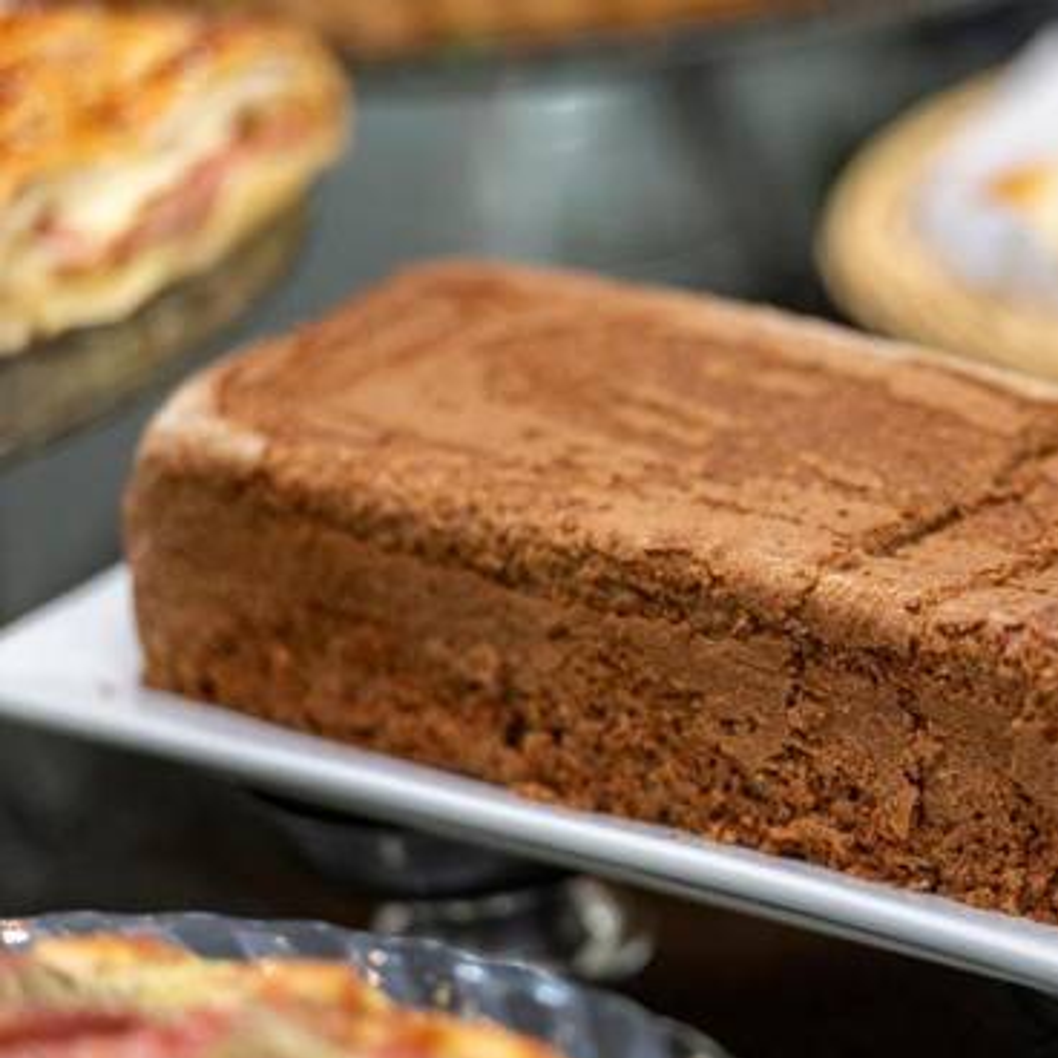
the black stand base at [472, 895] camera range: 87.6 cm
